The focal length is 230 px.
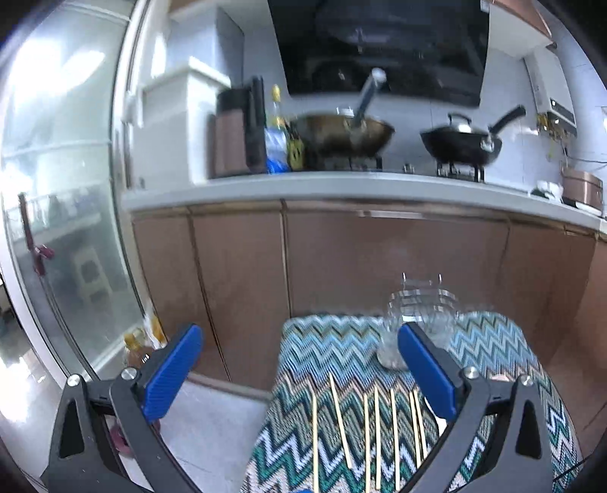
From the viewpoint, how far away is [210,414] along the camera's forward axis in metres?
0.725

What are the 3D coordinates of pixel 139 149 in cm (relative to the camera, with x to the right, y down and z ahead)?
(-47.9, -31.4, 52.0)

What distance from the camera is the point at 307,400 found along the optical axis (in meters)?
0.339

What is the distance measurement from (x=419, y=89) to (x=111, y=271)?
1.514 meters

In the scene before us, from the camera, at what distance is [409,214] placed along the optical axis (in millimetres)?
452

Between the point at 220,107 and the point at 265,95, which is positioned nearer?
the point at 220,107

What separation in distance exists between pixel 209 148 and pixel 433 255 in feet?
2.087

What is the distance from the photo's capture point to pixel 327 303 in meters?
0.569

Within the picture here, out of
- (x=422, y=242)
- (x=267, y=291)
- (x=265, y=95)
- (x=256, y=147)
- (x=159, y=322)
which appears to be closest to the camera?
(x=422, y=242)

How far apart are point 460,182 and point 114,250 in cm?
118.2

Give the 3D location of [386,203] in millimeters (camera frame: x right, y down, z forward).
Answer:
(179, -107, 454)

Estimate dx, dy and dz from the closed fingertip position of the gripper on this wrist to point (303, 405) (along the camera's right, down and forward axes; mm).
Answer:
(5, 214, 199)

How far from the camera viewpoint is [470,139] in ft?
1.635

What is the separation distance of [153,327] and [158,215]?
484 millimetres

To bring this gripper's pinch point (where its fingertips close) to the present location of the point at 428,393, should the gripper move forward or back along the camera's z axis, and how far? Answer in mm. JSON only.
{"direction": "back", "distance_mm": 58}

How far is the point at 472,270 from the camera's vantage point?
463 mm

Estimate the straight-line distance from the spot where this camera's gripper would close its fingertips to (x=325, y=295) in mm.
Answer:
440

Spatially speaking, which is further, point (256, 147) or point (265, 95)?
point (265, 95)

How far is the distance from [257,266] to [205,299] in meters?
0.221

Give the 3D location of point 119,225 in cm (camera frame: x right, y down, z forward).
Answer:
(-73.5, -12.3, 73.0)

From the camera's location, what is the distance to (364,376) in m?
0.381

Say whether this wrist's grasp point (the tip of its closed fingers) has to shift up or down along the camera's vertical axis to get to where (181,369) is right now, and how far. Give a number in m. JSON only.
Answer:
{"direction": "down", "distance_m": 0.018}

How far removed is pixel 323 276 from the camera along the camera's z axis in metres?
0.545

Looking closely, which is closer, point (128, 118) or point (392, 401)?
point (392, 401)

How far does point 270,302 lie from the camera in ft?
1.972

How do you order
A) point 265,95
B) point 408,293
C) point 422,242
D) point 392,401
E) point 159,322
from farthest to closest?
point 265,95
point 159,322
point 422,242
point 408,293
point 392,401

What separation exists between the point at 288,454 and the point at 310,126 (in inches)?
29.53
